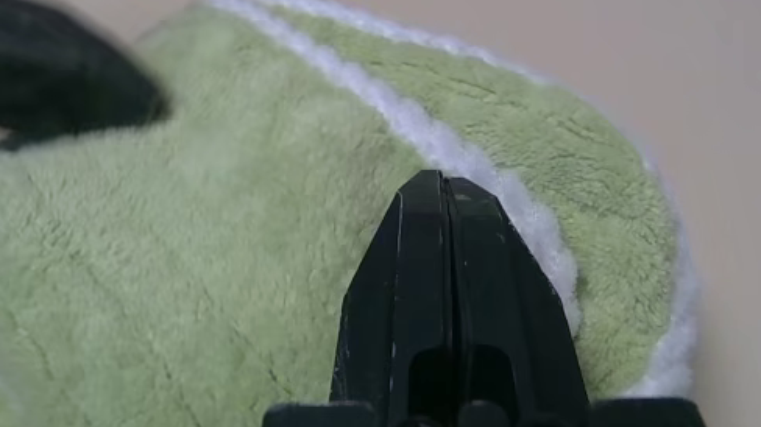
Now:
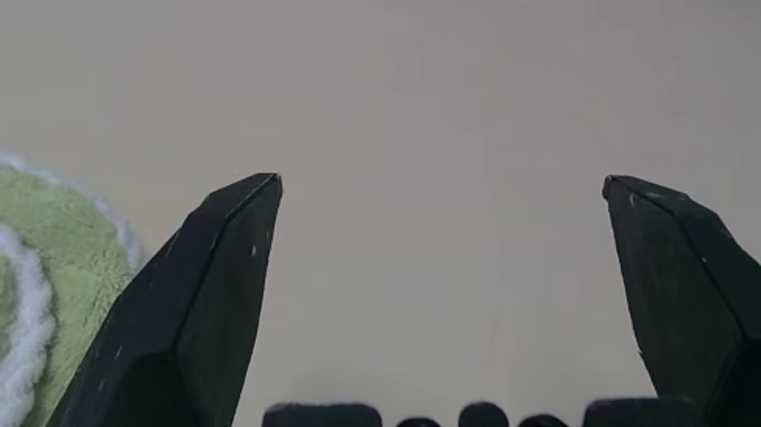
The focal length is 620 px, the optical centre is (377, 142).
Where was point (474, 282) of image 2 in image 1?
out of view
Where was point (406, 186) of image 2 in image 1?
out of view
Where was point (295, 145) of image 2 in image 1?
[676, 57]
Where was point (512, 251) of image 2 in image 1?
out of view
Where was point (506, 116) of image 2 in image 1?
out of view
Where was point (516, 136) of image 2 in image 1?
out of view
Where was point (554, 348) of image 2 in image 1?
out of view
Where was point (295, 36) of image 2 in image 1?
out of view
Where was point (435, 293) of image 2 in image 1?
out of view
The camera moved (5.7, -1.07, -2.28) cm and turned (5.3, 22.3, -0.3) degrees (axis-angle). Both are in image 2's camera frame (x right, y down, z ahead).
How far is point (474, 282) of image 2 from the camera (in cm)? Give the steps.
In image 1: out of view, so can't triangulate
Estimated depth ≈ 25.4 cm
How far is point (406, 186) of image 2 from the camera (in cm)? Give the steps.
In image 1: out of view, so can't triangulate
Estimated depth ≈ 29.5 cm
